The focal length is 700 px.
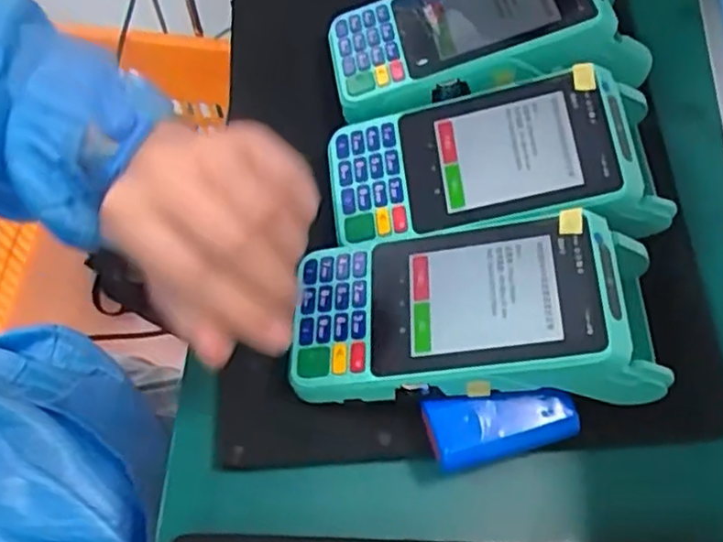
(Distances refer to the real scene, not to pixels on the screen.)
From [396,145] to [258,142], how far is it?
0.096 metres

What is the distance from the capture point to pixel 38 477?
15.47 inches

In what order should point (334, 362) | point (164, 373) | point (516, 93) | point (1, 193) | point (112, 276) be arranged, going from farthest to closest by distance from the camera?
point (112, 276)
point (164, 373)
point (1, 193)
point (516, 93)
point (334, 362)

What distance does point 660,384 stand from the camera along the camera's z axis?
30.0 centimetres

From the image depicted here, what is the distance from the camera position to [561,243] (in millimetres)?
307

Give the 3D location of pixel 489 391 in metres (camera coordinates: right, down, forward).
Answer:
(0.056, 0.053, 0.305)

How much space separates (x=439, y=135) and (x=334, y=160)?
0.184ft

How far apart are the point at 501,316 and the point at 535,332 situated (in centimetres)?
1.7

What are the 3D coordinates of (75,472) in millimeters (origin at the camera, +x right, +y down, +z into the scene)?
(-165, 117, 416)

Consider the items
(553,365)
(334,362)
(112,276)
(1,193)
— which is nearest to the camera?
(553,365)

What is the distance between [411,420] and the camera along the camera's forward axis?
0.325 metres

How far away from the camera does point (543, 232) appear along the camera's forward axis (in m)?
0.314

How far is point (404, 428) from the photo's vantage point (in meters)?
0.327

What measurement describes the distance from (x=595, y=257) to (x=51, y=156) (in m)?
0.250

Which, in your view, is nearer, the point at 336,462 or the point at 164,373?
the point at 336,462

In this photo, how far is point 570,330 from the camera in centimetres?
28.9

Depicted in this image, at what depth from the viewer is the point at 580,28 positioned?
0.347 metres

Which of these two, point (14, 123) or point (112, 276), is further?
point (112, 276)

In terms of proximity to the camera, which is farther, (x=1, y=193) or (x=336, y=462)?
(x=1, y=193)

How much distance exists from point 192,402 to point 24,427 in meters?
0.135

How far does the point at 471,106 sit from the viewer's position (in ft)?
1.157

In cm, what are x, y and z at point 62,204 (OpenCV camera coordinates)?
(-14.3, -3.2, 34.7)
